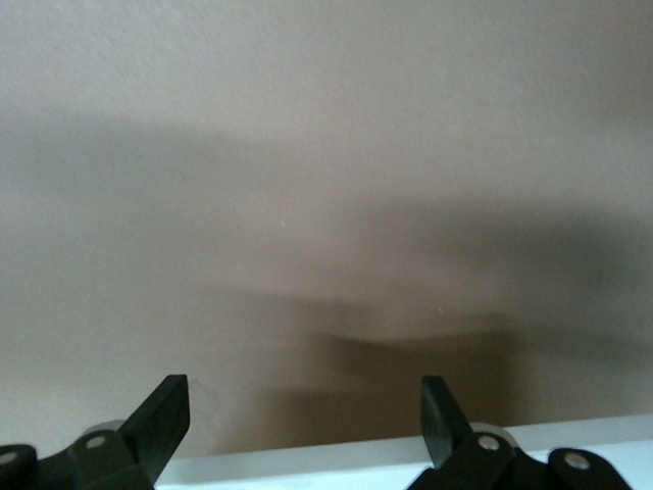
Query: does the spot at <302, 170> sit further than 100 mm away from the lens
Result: Yes.
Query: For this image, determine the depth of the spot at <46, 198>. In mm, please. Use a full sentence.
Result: The camera sees the spot at <46, 198> at a depth of 203 mm.
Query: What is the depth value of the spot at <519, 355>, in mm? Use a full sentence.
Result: The range from the camera to the spot at <519, 355> is 223 mm.
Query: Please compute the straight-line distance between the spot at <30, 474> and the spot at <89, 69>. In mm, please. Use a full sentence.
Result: The distance of the spot at <30, 474> from the spot at <89, 69> is about 169 mm.
